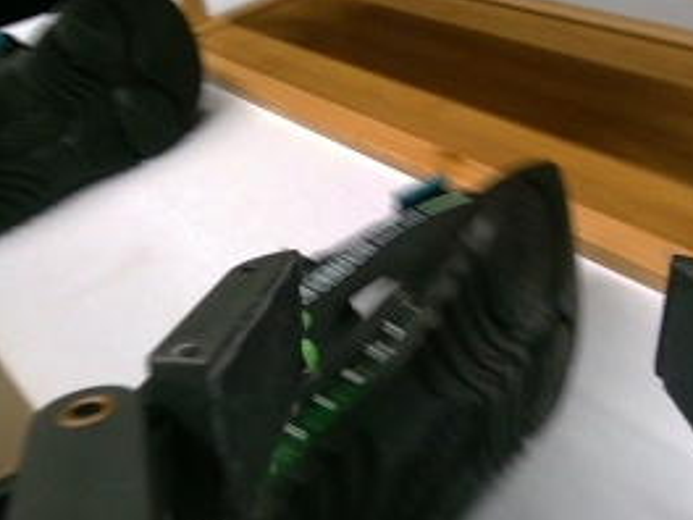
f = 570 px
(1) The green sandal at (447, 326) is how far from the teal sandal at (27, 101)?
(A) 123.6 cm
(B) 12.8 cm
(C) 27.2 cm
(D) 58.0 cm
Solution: (C) 27.2 cm
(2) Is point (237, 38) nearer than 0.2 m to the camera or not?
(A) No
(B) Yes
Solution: (A) No
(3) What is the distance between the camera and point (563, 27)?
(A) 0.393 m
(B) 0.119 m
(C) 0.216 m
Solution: (A) 0.393 m
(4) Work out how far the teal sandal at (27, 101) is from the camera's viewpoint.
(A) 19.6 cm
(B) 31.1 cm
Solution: (B) 31.1 cm
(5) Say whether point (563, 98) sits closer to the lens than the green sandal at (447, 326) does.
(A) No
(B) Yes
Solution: (A) No
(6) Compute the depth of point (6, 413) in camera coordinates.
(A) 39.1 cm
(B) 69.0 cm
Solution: (A) 39.1 cm
